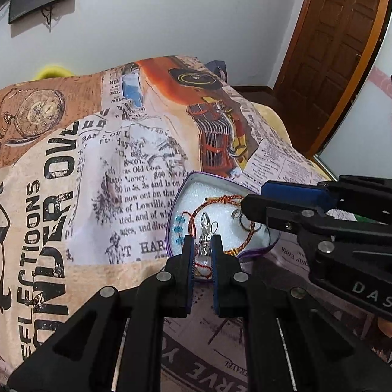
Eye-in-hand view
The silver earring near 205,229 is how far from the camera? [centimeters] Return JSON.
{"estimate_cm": 15.6}
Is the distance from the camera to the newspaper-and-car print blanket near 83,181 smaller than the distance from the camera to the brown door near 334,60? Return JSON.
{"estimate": true}
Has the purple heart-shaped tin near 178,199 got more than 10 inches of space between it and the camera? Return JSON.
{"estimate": false}
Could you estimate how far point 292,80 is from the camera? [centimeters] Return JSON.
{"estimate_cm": 143.2}
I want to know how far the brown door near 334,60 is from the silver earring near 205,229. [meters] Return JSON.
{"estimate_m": 1.862}
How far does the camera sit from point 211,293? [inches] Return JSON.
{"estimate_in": 5.7}
